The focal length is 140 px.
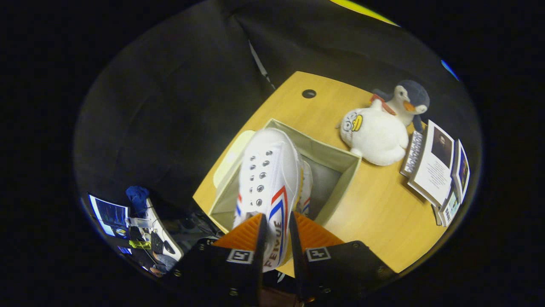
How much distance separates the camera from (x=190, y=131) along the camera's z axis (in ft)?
2.261

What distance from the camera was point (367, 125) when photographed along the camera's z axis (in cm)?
27.4

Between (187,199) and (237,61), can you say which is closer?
(237,61)

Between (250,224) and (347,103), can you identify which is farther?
(347,103)

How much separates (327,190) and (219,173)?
36.9 centimetres

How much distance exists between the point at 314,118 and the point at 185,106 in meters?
0.642

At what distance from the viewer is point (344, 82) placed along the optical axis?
1.548 ft

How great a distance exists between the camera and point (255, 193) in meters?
0.145

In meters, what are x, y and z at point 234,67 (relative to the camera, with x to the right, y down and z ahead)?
(-0.234, -0.594, 0.599)

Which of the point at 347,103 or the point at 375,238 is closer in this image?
the point at 375,238

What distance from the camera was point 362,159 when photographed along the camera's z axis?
14.15 inches

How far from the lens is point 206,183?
50.0 cm

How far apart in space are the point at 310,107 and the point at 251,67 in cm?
53.4

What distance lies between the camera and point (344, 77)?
0.450 meters

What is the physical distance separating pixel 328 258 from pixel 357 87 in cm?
64.5

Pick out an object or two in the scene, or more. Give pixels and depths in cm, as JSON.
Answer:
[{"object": "wooden worktop", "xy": [375, 209], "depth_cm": 29.9}]

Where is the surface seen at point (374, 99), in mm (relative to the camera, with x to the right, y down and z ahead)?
(278, -193, 288)

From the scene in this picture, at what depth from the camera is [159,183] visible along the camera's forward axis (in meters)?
0.710
